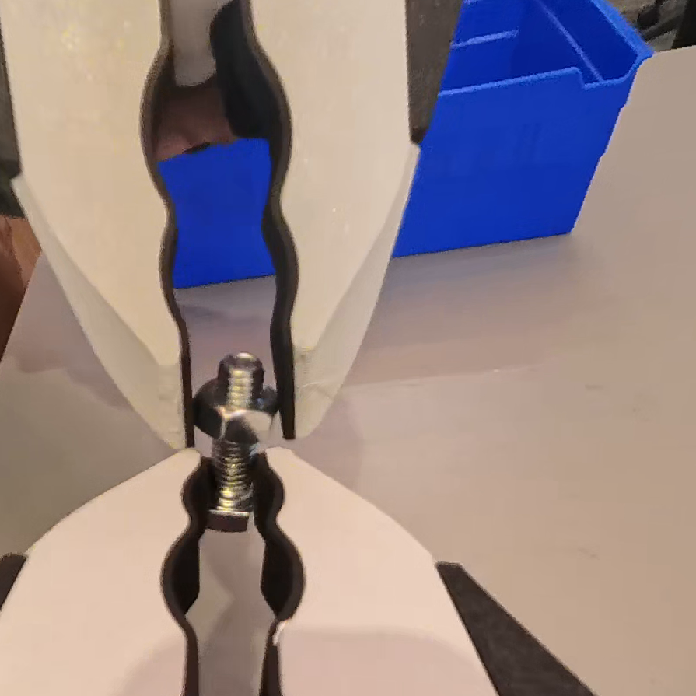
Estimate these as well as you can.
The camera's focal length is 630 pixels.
| the surface at <478, 472> depth from viewpoint | 32.0 cm |
| 3D distance between the grey table near <617, 402> and the blue plastic bin near <528, 135> | 15.8 cm |
| depth to the grey table near <617, 402> | 35.2 cm |
| the blue plastic bin near <528, 135> z-depth | 41.0 cm |
| d_depth(the surface at <645, 195>, the surface at <303, 244>) | 37.5 cm |
| closer to camera (the surface at <143, 546> vs the surface at <190, 312>) | the surface at <143, 546> |
| depth reading for the surface at <151, 250> | 11.3 cm |
| estimated depth of the surface at <496, 474> | 31.8 cm |
